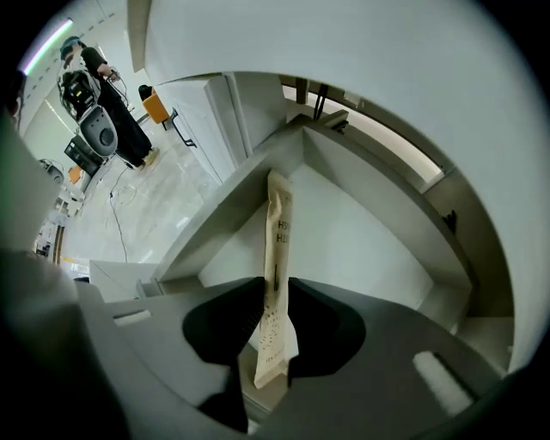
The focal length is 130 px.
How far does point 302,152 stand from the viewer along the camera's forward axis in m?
0.132

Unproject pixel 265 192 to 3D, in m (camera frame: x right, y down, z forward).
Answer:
(-0.012, -0.024, 0.135)

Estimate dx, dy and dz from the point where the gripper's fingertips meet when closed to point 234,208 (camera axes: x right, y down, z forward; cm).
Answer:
(-3.2, -6.0, 0.8)

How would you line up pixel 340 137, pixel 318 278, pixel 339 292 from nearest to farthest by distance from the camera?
1. pixel 339 292
2. pixel 340 137
3. pixel 318 278

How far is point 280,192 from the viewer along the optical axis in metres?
0.104

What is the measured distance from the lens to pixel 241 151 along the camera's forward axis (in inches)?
4.75

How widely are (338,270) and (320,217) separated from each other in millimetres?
58

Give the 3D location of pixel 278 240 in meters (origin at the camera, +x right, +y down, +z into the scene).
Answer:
(0.001, 0.019, 0.099)

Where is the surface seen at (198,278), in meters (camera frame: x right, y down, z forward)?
(-0.096, 0.077, 0.137)

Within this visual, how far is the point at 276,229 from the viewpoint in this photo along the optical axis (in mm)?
99

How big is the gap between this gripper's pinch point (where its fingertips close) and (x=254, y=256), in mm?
34

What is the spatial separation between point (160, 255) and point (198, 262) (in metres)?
0.803

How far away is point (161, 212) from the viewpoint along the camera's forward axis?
0.719 meters

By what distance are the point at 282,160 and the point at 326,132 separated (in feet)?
0.157

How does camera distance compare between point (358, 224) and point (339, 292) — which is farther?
point (358, 224)

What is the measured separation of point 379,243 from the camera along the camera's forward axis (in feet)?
0.385

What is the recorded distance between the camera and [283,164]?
124 millimetres

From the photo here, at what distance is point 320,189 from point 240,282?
121mm

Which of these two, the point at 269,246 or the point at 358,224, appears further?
the point at 358,224

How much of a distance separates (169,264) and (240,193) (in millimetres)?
93

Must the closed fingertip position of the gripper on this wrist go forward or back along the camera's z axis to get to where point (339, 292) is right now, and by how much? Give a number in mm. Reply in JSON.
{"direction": "back", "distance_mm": 37}

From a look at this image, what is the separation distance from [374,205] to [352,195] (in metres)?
0.025

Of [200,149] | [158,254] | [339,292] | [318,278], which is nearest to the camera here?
[339,292]

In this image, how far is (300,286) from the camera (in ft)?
0.266

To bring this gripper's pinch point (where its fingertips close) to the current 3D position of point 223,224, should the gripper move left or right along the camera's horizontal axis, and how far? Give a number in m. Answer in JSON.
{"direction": "left", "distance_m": 0.043}

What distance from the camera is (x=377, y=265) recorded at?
4.45 inches
